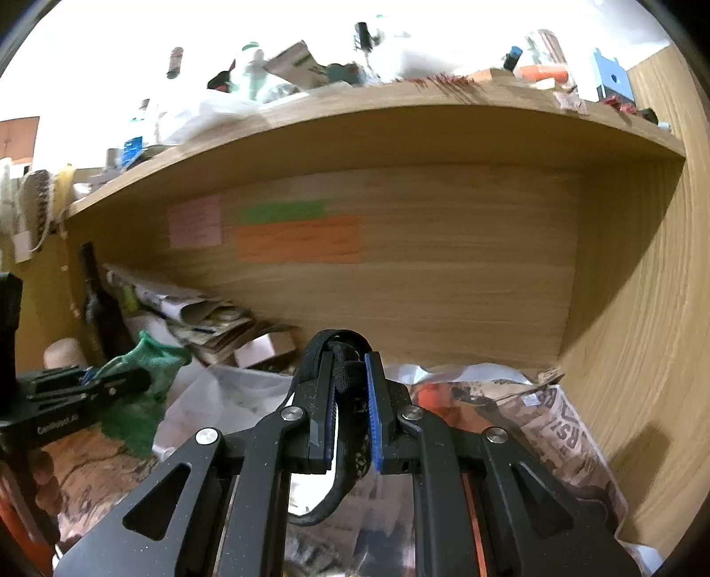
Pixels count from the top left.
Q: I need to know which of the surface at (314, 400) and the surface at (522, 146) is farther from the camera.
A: The surface at (522, 146).
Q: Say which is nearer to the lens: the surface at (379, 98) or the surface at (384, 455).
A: The surface at (384, 455).
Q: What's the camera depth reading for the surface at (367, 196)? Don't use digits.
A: Three hundred forty-three millimetres.
